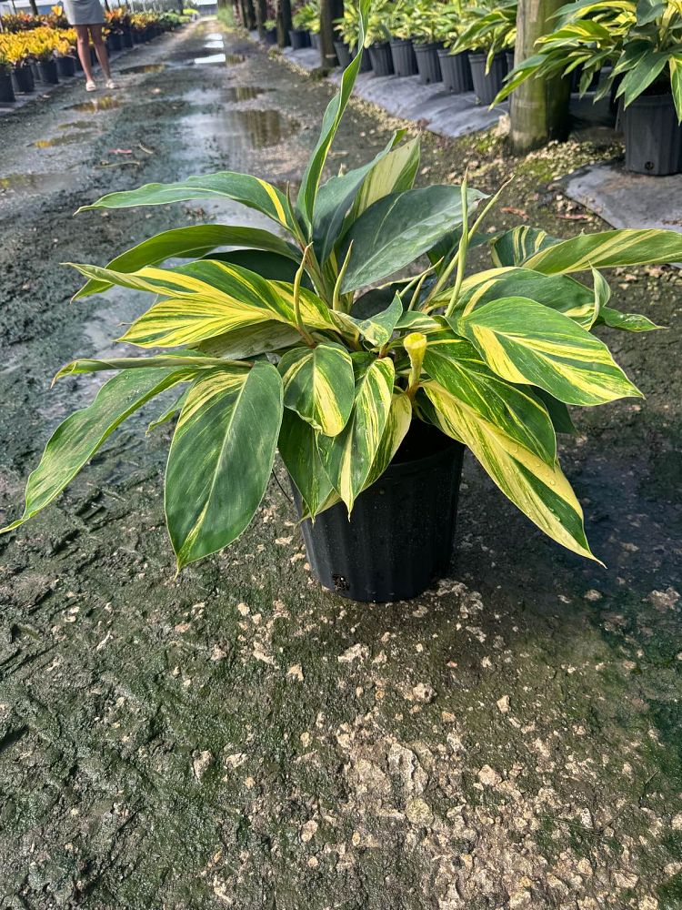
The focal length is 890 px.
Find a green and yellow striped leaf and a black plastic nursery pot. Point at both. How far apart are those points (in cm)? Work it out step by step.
Green and yellow striped leaf: pixel (208, 301), depth ~ 131.5 cm
Black plastic nursery pot: pixel (392, 524), depth ~ 140.8 cm
Gap across the image ~ 43.5 cm
Depth gap = 140.8 - 131.5 = 9.3 cm
Total distance = sqrt(gap across the image**2 + depth gap**2) = sqrt(43.5**2 + 9.3**2) = 44.5 cm
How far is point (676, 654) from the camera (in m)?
1.40
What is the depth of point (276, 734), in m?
1.37
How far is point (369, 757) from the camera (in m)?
1.35
